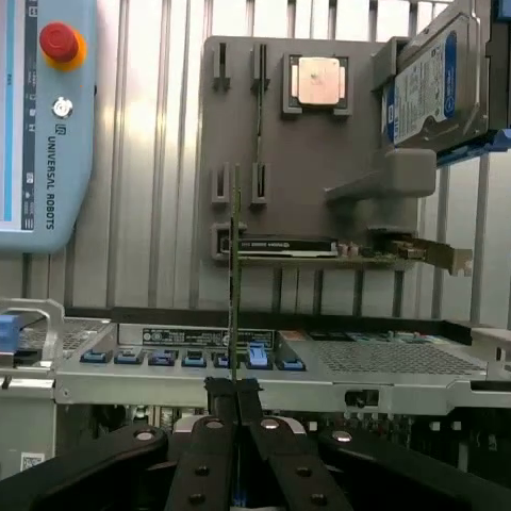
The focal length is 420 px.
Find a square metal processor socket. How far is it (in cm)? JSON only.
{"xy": [318, 73], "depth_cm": 38.0}
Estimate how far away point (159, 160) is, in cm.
39.8
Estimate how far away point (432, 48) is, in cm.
30.7
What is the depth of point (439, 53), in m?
0.299
